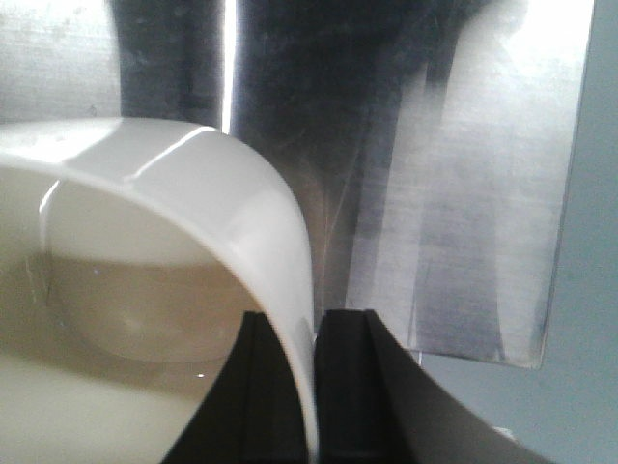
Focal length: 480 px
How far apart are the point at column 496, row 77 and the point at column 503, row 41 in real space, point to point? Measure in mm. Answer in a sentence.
The Euclidean distance from the point at column 496, row 77 to the point at column 503, row 41 measures 18 mm.
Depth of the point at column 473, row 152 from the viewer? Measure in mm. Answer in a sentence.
The depth of the point at column 473, row 152 is 244 mm.
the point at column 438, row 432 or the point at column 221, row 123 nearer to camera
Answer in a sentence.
The nearer to the camera, of the point at column 438, row 432 and the point at column 221, row 123, is the point at column 438, row 432.
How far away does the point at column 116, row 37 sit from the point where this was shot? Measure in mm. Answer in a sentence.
The point at column 116, row 37 appears at a camera distance of 248 mm.
